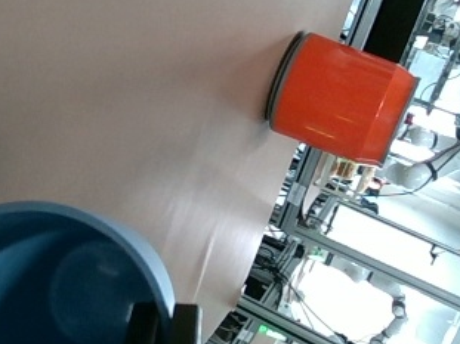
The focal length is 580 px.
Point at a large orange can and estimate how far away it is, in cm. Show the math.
Pixel: (339, 98)
Edge pixels: (277, 76), (400, 122)
Size in pixels = √((400 − 277)² + (122 − 76)²) = 131 px
Real size ≈ 20.2 cm
Depth = focal length × real size ÷ size in pixels = 580 × 20.2 ÷ 131 = 89.4 cm
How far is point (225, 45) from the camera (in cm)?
64.4
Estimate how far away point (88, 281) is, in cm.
24.8
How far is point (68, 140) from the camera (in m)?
0.411
